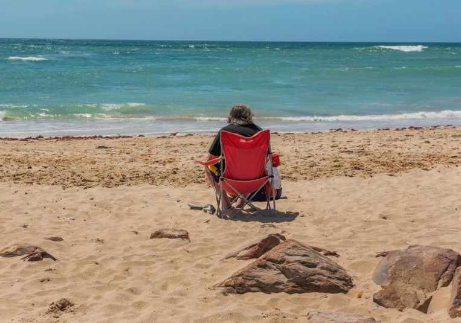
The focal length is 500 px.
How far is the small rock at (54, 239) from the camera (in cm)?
476.6
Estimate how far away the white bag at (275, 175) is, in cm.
593.0
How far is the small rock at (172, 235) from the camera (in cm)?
490.2
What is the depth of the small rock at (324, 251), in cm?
435.9
